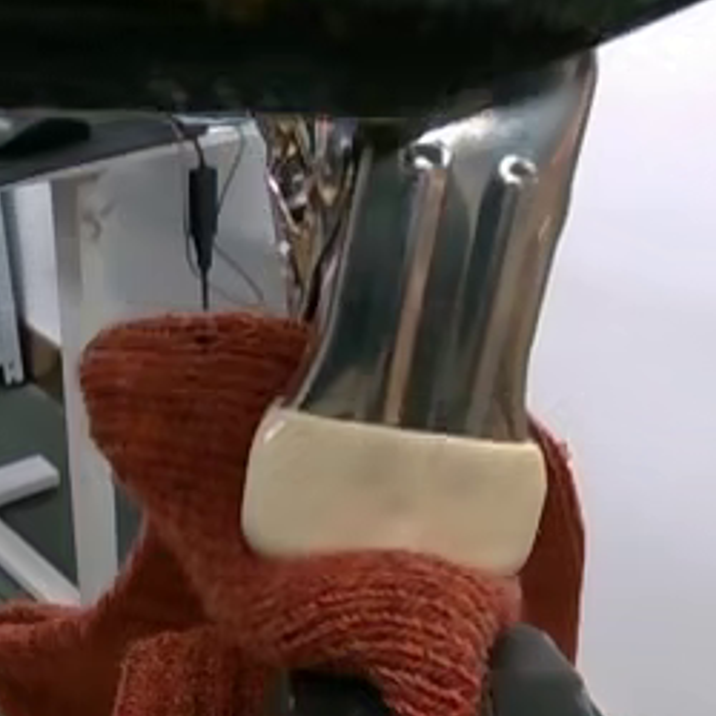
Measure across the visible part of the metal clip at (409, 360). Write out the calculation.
Real size ≈ 2.9 cm
Edge pixels: (385, 549), (441, 123)
Apparent size = sqrt((441 - 385)^2 + (549 - 123)^2) = 430 px
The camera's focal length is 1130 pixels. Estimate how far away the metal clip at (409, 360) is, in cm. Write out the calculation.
Depth = focal length * real size / apparent size = 1130 * 2.9 / 430 = 7.6 cm
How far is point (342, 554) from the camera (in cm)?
8.0
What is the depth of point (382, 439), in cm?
7.9
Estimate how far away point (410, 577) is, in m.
0.08
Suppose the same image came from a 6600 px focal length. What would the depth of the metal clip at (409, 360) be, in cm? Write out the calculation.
Depth = focal length * real size / apparent size = 6600 * 2.9 / 430 = 44.5 cm
